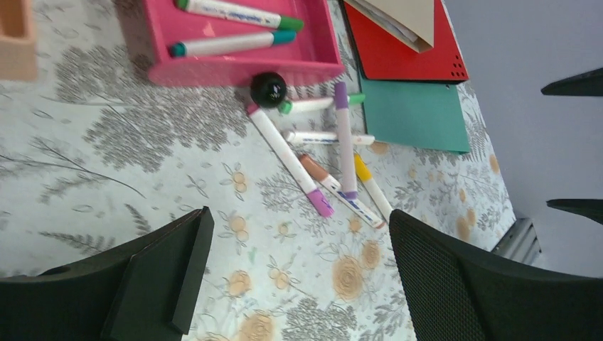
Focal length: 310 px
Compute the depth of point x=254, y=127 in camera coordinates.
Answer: 26.6 centimeters
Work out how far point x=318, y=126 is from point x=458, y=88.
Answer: 38.8 centimeters
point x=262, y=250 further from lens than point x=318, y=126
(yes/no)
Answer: no
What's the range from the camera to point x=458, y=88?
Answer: 56.5 centimeters
